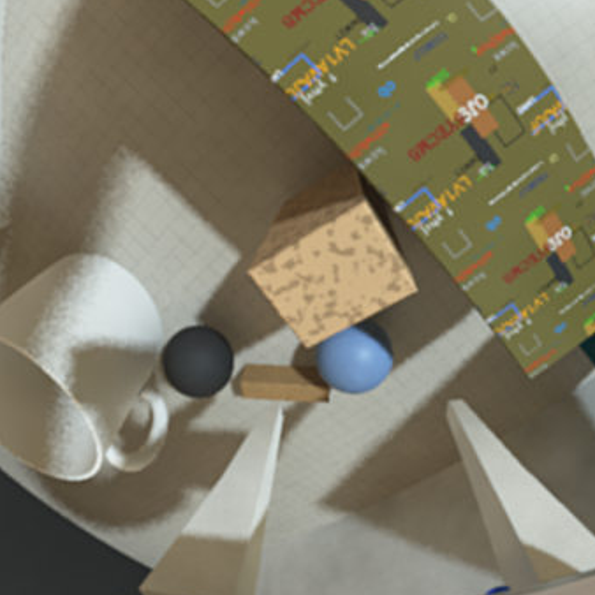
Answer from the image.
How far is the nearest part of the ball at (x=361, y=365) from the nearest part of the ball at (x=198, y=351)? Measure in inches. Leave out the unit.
1.9
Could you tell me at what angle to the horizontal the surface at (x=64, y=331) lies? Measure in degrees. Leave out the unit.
90
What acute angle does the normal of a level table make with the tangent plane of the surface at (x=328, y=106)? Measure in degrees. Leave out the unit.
90
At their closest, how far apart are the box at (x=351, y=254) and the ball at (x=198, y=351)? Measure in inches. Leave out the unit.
2.8
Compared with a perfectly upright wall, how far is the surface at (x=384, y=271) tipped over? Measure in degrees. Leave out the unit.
90
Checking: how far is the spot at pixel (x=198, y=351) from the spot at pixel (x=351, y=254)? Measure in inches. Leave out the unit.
4.8
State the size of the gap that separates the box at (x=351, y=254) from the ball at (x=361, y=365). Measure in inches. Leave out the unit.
1.3
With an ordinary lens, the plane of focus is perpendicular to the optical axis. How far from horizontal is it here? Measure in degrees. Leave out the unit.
28
